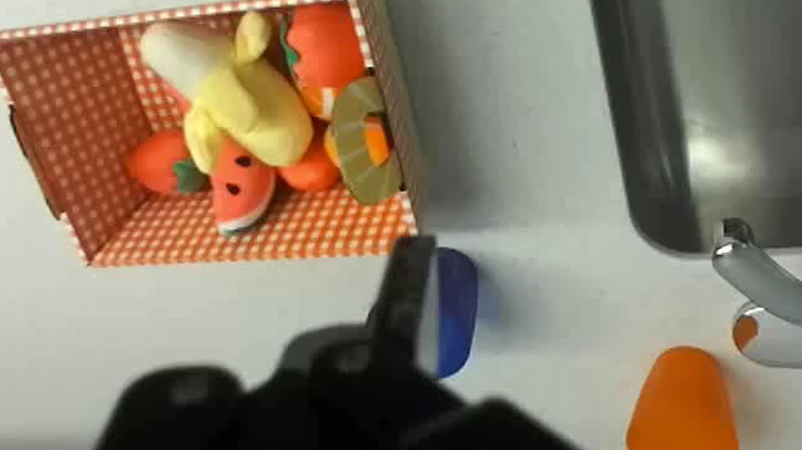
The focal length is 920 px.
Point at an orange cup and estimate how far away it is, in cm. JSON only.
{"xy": [680, 428], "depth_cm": 63.6}
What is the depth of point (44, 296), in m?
0.840
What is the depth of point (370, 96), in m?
0.543
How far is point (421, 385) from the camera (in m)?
0.111
